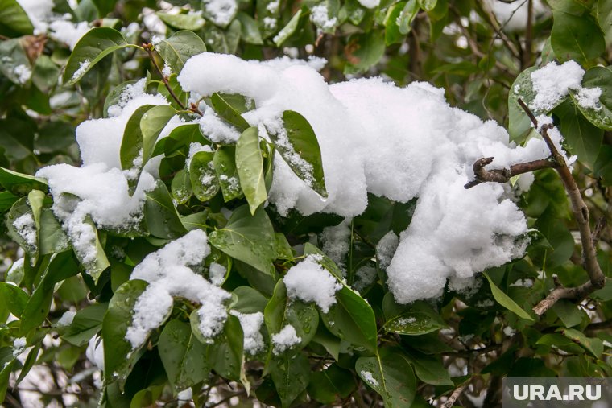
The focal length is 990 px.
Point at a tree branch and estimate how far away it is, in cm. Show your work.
Pixel: (576, 208)
Edges: (518, 100), (590, 292)
Span in the image = √((590 - 518)² + (292 - 100)²) = 205 px
Actual span ≈ 15.9 cm
Distance = focal length × actual span / span in the image = 990 × 15.9 / 205 = 76.8 cm
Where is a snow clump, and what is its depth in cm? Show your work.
Pixel: (387, 162)
Edges: (204, 53), (526, 243)
Span in the image = √((526 - 204)² + (243 - 53)²) = 374 px
Actual span ≈ 29.5 cm
Distance = focal length × actual span / span in the image = 990 × 29.5 / 374 = 78.1 cm
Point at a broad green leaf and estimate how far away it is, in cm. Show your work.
Pixel: (118, 331)
Edges: (113, 380), (127, 281)
Span in the image = √((127 - 113)² + (380 - 281)²) = 100 px
Actual span ≈ 6.8 cm
Distance = focal length × actual span / span in the image = 990 × 6.8 / 100 = 67.3 cm
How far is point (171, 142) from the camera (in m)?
0.76
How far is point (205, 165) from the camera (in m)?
0.73
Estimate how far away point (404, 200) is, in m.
0.80
